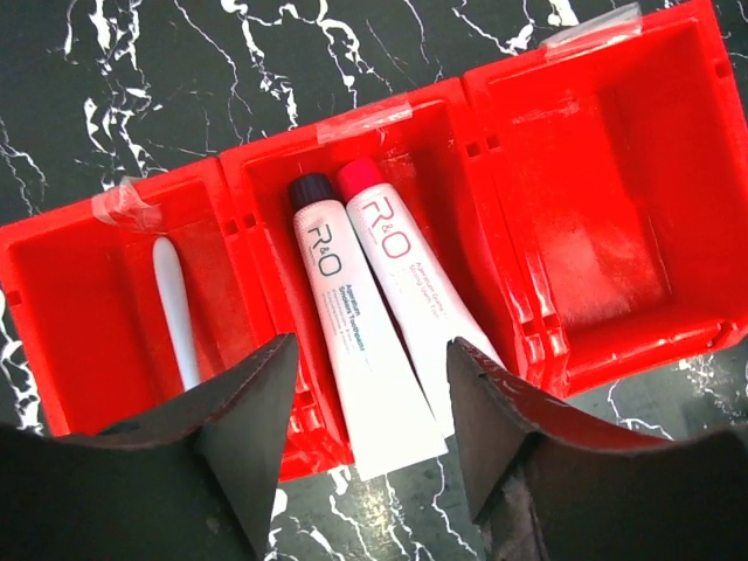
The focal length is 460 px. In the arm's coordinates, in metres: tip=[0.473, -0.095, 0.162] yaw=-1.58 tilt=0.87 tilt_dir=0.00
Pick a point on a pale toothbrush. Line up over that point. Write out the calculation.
Pale toothbrush: pixel (177, 309)
Going straight down, the gripper lands at: (374, 320)
Offset right in the picture ≈ -0.119 m
Offset up in the picture ≈ 0.004 m
Picture right, in the arm's axes = (cos(yaw), sin(yaw)) = (cos(-1.58), sin(-1.58)) = (-0.009, -1.000)
Picture up, in the arm's axes = (-sin(yaw), cos(yaw)) = (1.000, -0.009)
Move = offset right × picture right + offset up × picture up = -0.119 × (-0.009, -1.000) + 0.004 × (1.000, -0.009) = (0.005, 0.119) m
New position = tip + move = (0.473, -0.095) + (0.005, 0.119) = (0.478, 0.024) m
Distance to move = √(0.005² + 0.119²) = 0.119 m
Already lined up (within 0.02 m)? 0.119 ≥ 0.02, so no
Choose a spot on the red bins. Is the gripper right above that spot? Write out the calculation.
Red bins: pixel (584, 352)
Going straight down, the gripper lands at: (374, 320)
Offset right in the picture ≈ 0.120 m
Offset up in the picture ≈ -0.017 m
Picture right, in the arm's axes = (cos(yaw), sin(yaw)) = (cos(-1.58), sin(-1.58)) = (-0.009, -1.000)
Picture up, in the arm's axes = (-sin(yaw), cos(yaw)) = (1.000, -0.009)
Move = offset right × picture right + offset up × picture up = 0.120 × (-0.009, -1.000) + (-0.017) × (1.000, -0.009) = (-0.018, -0.120) m
New position = tip + move = (0.473, -0.095) + (-0.018, -0.120) = (0.455, -0.215) m
Distance to move = √((-0.018)² + (-0.120)²) = 0.121 m
Lined up (within 0.02 m)? 0.121 ≥ 0.02, so no
